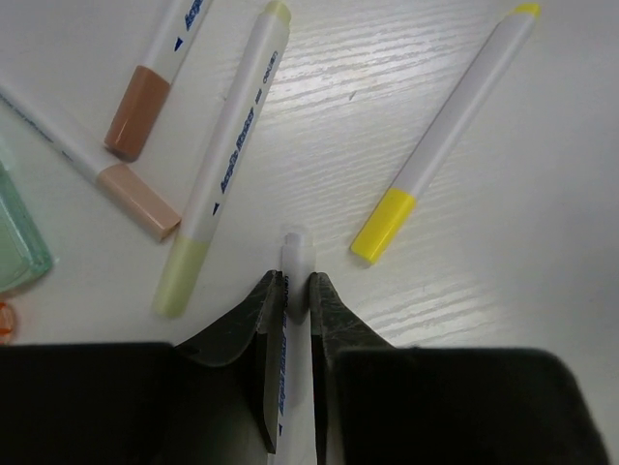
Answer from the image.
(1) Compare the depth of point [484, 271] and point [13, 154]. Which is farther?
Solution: point [484, 271]
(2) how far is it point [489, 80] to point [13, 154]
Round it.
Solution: 19 cm
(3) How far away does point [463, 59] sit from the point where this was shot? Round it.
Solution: 16 cm
